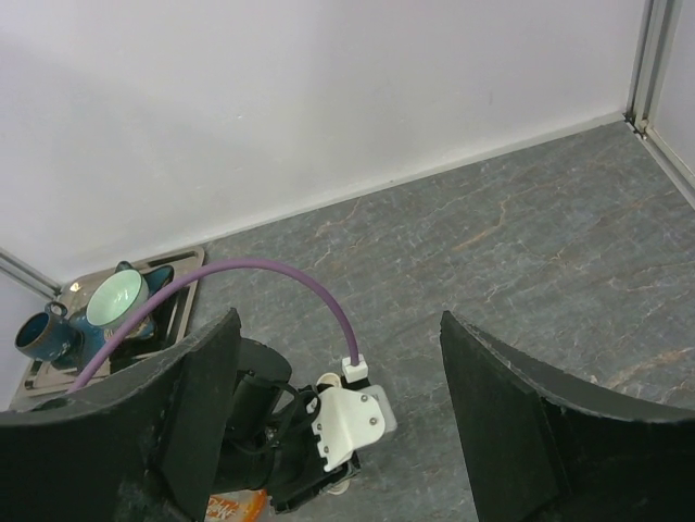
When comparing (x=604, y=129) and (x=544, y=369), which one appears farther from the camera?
(x=604, y=129)

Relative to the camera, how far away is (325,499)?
0.47 m

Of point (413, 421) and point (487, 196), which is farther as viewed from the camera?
point (487, 196)

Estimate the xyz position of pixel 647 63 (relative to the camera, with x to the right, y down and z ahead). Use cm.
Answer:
(42.7, -27.9, 59.3)

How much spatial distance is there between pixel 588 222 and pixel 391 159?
12.57 inches

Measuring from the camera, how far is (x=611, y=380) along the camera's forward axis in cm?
43.8

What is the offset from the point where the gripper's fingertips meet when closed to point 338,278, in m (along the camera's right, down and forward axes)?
(-0.009, 0.005, 0.501)

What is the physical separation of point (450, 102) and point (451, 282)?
282 mm

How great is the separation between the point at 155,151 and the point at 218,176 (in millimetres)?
107

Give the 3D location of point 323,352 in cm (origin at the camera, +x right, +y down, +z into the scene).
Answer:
(-3.1, 12.4, 58.1)

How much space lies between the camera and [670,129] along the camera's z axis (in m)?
0.59

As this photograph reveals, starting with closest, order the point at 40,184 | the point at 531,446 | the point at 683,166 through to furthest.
1. the point at 531,446
2. the point at 683,166
3. the point at 40,184

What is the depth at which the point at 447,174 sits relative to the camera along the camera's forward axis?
701mm

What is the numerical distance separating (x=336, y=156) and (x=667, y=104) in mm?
487

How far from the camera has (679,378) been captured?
1.372 feet

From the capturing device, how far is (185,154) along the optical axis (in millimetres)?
703

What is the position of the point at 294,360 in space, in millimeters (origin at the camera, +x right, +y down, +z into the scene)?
(-71, 137, 591)

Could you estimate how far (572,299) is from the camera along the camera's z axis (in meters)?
0.50

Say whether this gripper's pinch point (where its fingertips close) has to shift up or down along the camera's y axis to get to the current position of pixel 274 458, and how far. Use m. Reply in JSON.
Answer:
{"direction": "down", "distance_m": 0.139}

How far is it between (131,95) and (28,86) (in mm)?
141

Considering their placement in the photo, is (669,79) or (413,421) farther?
(669,79)

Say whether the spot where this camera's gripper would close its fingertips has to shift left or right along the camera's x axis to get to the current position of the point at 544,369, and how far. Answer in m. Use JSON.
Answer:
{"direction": "right", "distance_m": 0.046}

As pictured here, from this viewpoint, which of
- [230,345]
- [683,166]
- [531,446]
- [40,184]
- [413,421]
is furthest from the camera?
[40,184]

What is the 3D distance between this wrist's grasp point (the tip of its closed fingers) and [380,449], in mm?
384

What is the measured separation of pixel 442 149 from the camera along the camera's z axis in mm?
713

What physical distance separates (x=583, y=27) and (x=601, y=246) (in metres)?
0.30

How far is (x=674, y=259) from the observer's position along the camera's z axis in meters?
0.49
